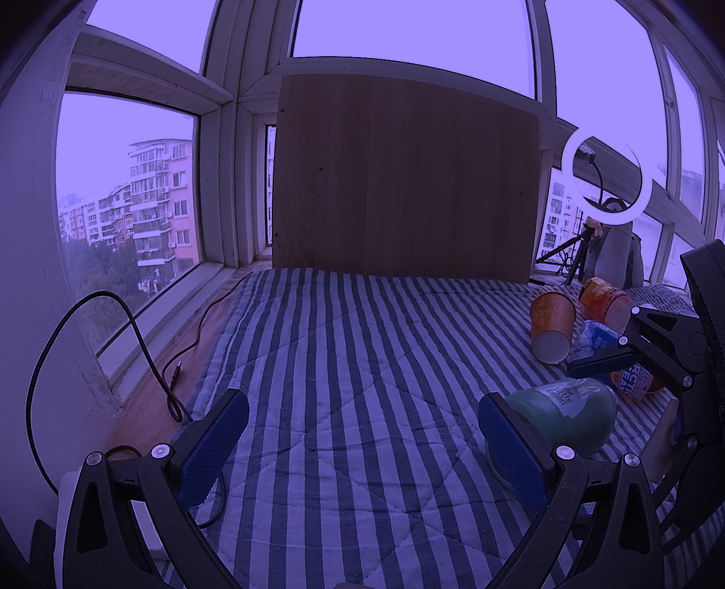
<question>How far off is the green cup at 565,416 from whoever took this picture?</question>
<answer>13.1 centimetres</answer>
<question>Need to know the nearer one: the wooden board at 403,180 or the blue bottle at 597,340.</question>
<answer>the blue bottle</answer>
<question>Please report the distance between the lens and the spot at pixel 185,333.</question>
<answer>31.9 centimetres</answer>
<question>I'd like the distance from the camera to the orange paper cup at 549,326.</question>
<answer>27.5 centimetres</answer>
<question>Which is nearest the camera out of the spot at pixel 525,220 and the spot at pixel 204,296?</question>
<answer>the spot at pixel 204,296</answer>
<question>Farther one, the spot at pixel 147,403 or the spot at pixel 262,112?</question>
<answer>the spot at pixel 262,112</answer>
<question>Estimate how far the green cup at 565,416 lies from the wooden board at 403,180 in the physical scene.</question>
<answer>45.3 centimetres</answer>
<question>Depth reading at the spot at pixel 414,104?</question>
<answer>41.4 centimetres</answer>
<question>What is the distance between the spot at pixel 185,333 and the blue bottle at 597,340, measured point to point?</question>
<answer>52.4 centimetres</answer>
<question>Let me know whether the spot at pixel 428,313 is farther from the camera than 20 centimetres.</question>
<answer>yes</answer>
